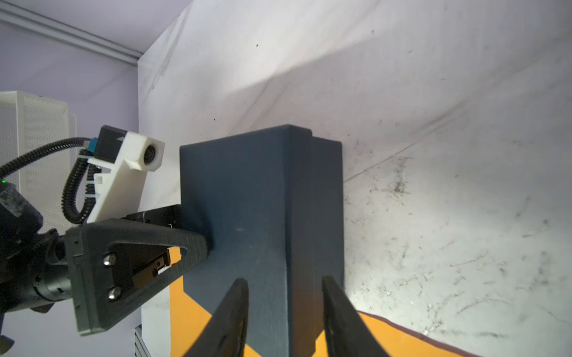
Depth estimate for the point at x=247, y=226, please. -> The camera is 12.7 centimeters from the point at x=247, y=226.
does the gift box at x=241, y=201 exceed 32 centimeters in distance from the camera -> nope
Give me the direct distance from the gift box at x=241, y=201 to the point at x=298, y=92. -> My estimate is 11.7 centimeters.
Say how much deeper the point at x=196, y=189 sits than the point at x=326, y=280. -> 8.2 centimeters, approximately.
